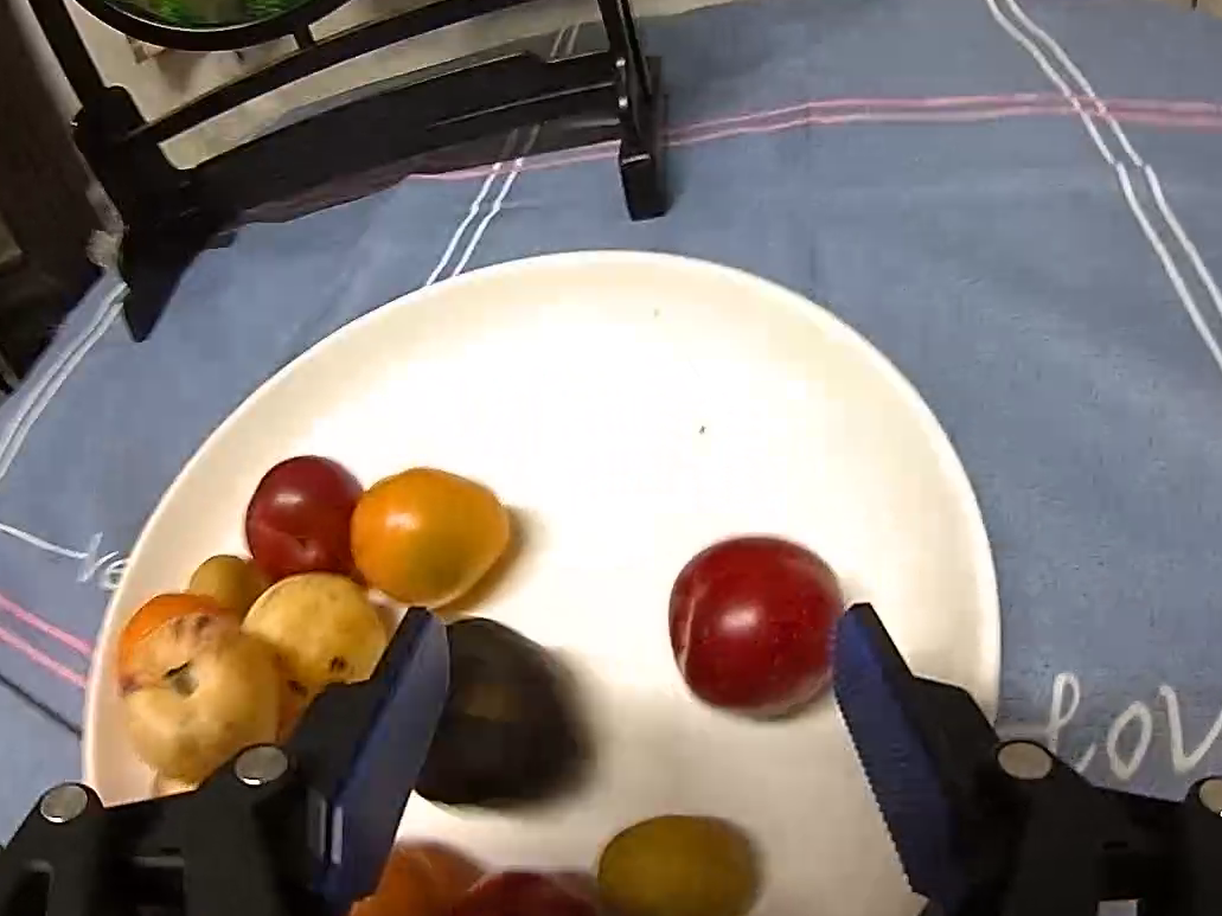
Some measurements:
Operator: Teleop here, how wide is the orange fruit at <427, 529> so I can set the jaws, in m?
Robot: 0.040 m
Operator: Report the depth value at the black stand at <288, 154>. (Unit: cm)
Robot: 37.9 cm
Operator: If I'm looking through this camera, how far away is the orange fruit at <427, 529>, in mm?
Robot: 178 mm
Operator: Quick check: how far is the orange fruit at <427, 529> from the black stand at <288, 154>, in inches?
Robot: 12.6 in
